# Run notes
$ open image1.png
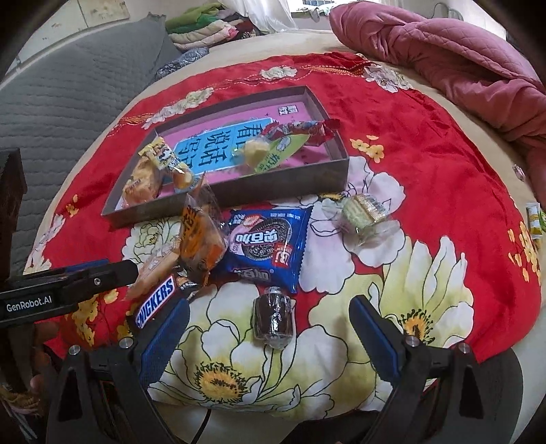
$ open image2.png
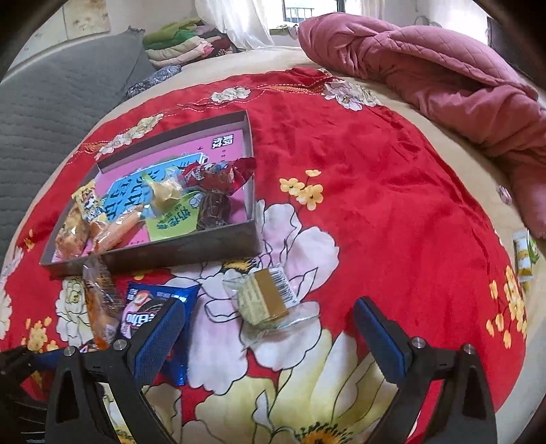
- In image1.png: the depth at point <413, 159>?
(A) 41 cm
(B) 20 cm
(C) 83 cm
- (B)
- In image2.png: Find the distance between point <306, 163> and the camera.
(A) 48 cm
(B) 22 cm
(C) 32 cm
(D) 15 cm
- (B)
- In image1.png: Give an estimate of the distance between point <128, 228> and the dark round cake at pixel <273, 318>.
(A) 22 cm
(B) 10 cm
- (A)
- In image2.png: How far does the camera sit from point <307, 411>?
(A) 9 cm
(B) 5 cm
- (A)
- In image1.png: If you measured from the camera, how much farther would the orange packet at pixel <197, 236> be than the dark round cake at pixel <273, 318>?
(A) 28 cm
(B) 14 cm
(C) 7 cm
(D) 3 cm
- (D)
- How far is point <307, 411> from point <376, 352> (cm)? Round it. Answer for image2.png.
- 5 cm
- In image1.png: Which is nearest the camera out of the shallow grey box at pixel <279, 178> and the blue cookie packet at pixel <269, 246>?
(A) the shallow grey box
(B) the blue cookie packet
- (B)
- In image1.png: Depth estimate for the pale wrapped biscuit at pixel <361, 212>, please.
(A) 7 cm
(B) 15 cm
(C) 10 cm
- (B)
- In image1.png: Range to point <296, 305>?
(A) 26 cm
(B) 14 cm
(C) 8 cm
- (B)
